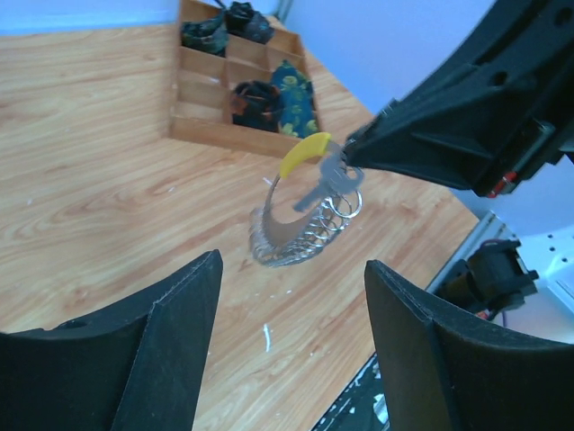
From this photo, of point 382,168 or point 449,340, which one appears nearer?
point 449,340

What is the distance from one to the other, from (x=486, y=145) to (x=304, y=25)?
84.5cm

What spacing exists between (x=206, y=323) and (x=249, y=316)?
328 mm

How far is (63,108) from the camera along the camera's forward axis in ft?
1.660

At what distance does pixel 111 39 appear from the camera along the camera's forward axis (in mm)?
622

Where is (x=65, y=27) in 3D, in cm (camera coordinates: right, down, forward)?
(-37.4, -31.7, 59.5)

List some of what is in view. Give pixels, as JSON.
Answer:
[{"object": "keyring", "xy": [300, 226]}]

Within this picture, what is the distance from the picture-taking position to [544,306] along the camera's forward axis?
67.7cm

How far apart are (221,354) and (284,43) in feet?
2.172

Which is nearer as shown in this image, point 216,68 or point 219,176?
point 219,176

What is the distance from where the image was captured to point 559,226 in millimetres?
706

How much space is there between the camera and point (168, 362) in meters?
0.090

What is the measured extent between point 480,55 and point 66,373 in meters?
0.210

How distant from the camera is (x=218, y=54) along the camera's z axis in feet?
2.114

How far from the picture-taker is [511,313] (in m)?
0.628

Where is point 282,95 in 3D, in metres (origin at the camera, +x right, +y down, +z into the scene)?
(-0.007, -0.202, 0.596)

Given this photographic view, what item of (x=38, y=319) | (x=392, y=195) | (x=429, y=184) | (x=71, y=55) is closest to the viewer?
(x=38, y=319)

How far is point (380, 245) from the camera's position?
23.42 inches
